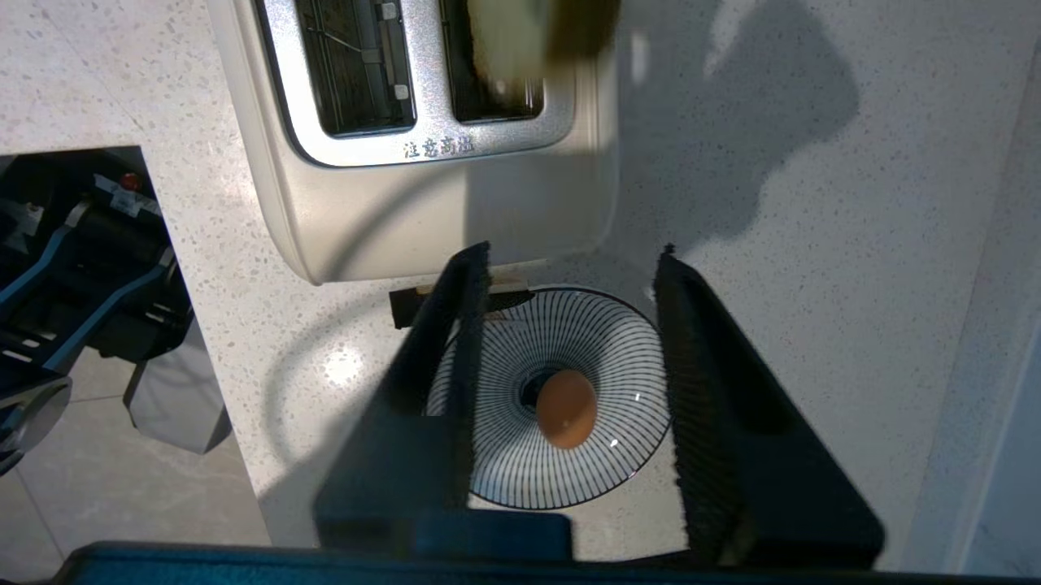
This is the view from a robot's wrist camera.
How far is the striped dish from me, looking through this camera in millimetres? Format: JSON
=> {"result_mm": 378}
Measured side to side, is the egg larger than 27 mm? Format: JSON
=> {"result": true}
Kindly provide the distance between the striped dish and the egg. Give it in millimetres. Format: JSON
=> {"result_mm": 76}
